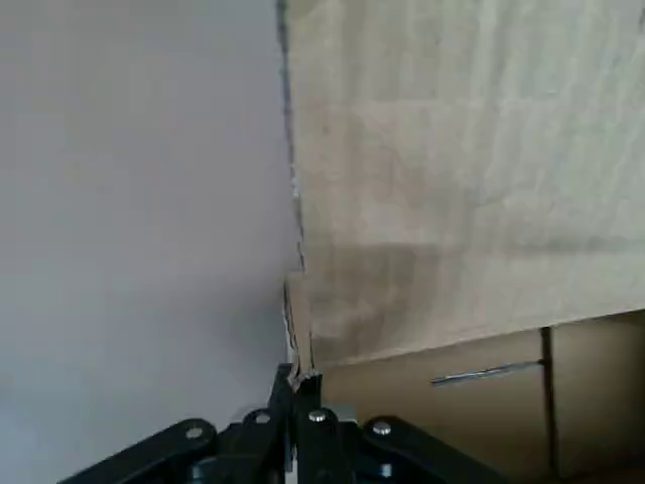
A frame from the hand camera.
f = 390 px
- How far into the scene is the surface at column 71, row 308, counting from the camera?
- Approx. 0.346 m
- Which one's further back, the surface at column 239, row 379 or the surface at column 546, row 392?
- The surface at column 239, row 379
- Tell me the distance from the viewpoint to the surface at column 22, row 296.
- Approx. 0.343 m
